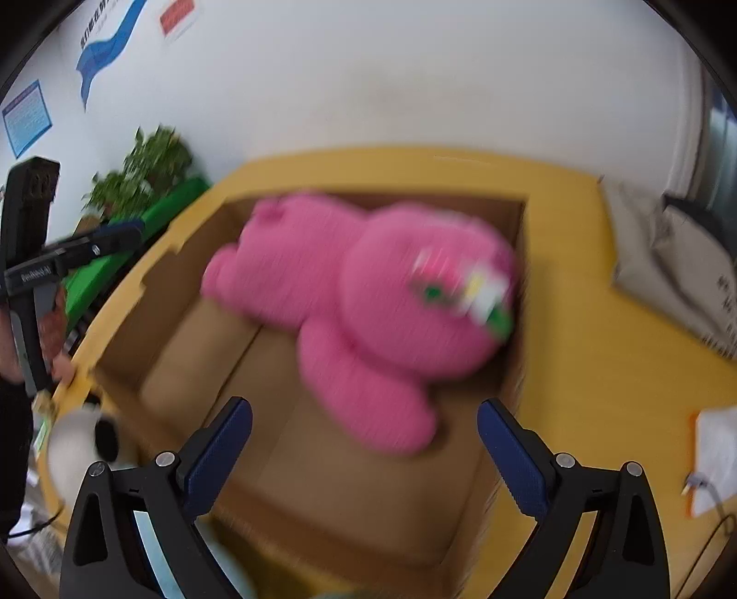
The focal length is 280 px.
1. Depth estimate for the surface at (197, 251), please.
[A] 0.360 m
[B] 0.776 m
[A]
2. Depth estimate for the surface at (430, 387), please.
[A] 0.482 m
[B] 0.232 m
[B]
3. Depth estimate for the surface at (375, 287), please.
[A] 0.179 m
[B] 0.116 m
[A]
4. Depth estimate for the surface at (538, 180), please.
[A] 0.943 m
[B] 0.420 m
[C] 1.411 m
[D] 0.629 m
[B]
